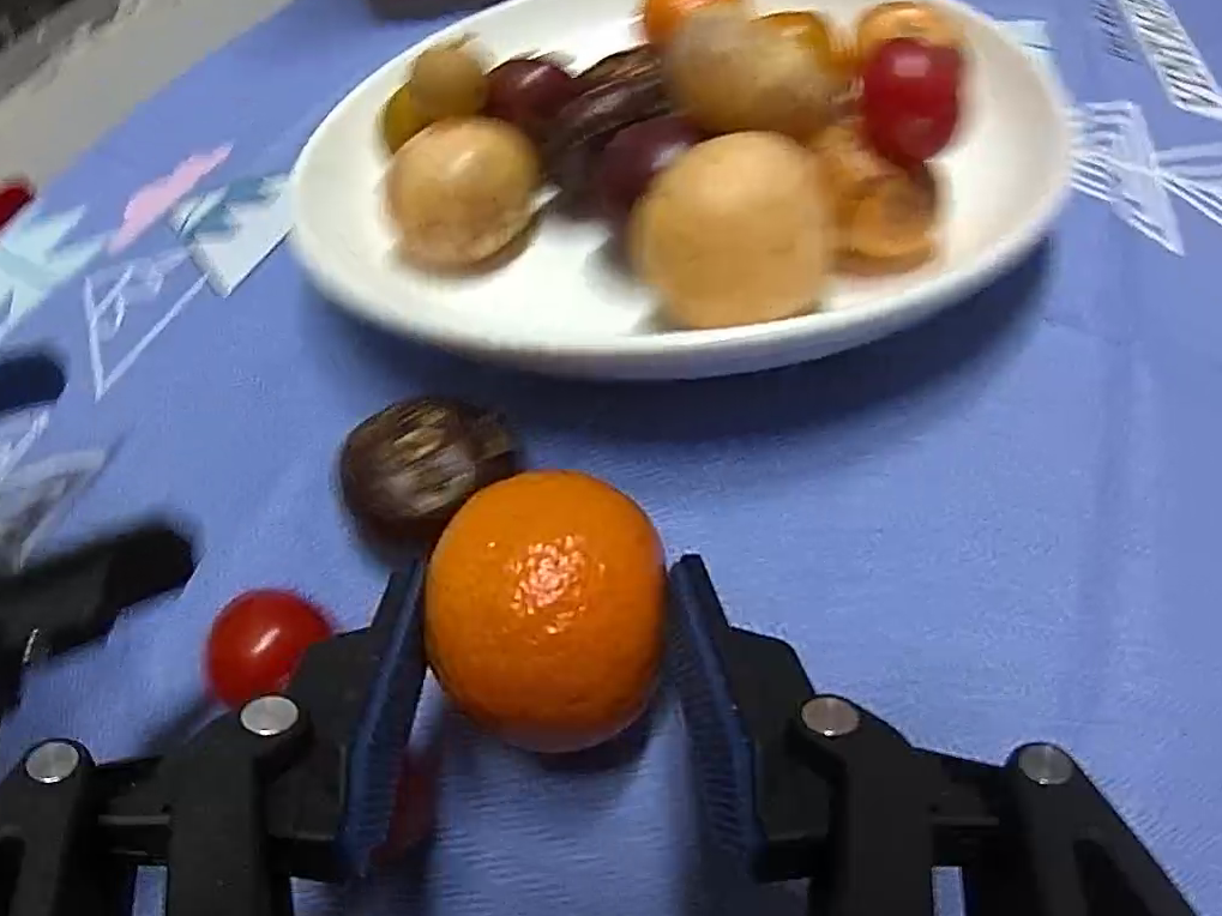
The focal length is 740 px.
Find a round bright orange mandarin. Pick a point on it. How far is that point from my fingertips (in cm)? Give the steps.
Where the fingertips would meet: pixel (552, 597), depth ≈ 12.9 cm
Round bright orange mandarin: pixel (543, 608), depth ≈ 9.9 cm
Ahead = object depth - fingertip depth = 9.9 - 12.9 = -3.0 cm
Right of the fingertips ≈ -0.1 cm
Down from the fingertips ≈ -0.7 cm
Straight-line distance = sqrt(ahead^2 + right^2 + down^2) = sqrt((-3.0)^2 + (-0.1)^2 + (-0.7)^2) = 3.1 cm
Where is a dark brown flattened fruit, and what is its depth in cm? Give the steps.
Location: (427, 470)
Edge pixels: (354, 523), (481, 409)
Size in pixels = sqrt((481 - 354)^2 + (523 - 409)^2) = 171 px
Physical size ≈ 3.7 cm
Distance from the camera = focal length * physical size / size in pixels = 740 * 3.7 / 171 = 16.0 cm
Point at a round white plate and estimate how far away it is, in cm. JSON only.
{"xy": [1027, 230], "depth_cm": 13.6}
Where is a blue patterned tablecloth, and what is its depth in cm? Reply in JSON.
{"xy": [1159, 518], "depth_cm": 12.0}
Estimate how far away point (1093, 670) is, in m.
0.106
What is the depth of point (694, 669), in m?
0.094
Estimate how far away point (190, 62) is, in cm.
122.1
